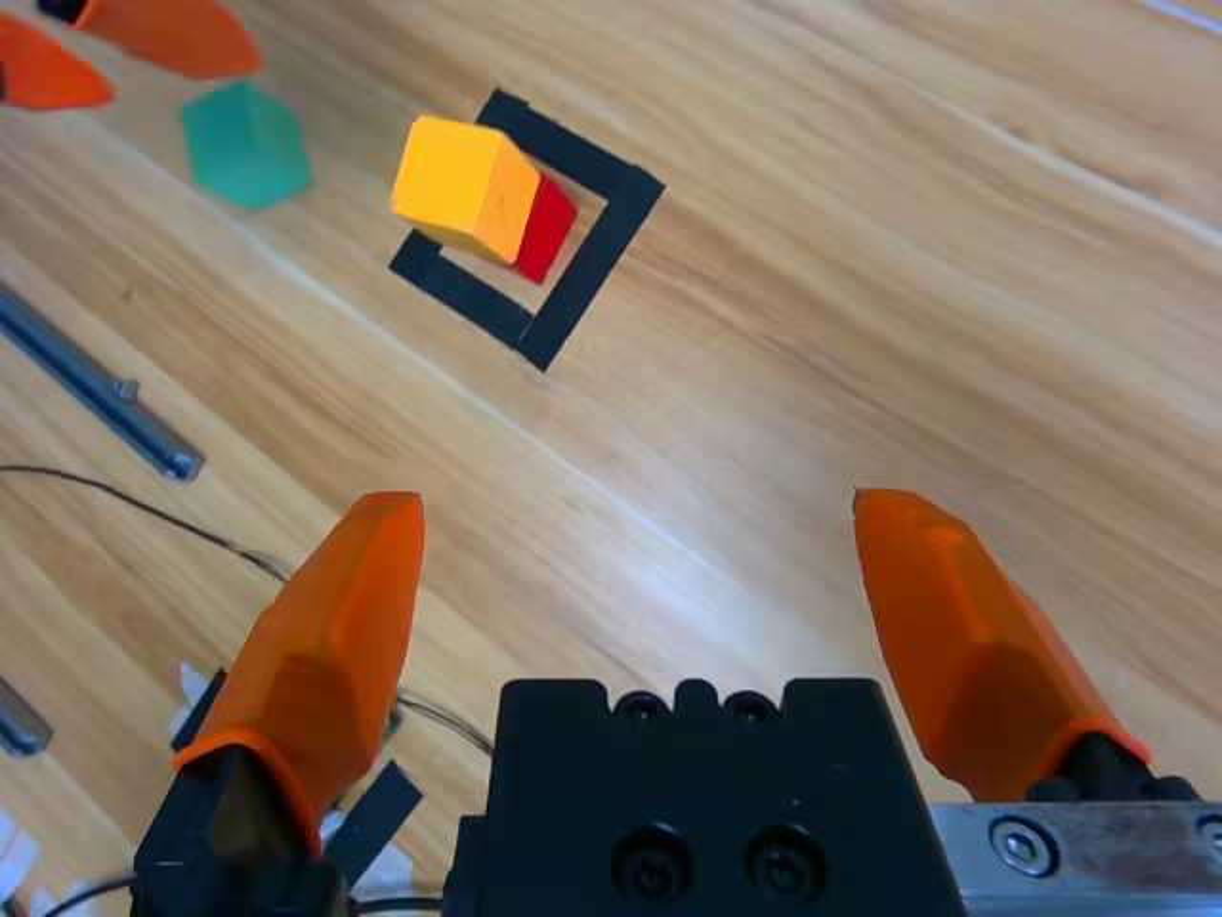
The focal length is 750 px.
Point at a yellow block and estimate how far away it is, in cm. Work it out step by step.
Position in the image: (464, 186)
Edge pixels: (401, 166), (531, 205)
Span in pixels = √((531 - 401)² + (205 - 166)²) = 136 px
Actual span ≈ 5.2 cm
Depth = focal length · actual span / span in pixels = 750 · 5.2 / 136 = 28.7 cm
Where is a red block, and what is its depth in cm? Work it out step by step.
Position in the image: (554, 214)
Edge pixels: (531, 279), (561, 190)
Span in pixels = √((561 - 531)² + (279 - 190)²) = 94 px
Actual span ≈ 4.0 cm
Depth = focal length · actual span / span in pixels = 750 · 4.0 / 94 = 31.9 cm
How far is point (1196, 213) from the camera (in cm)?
28.5
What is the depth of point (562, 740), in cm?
7.6
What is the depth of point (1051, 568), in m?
0.30
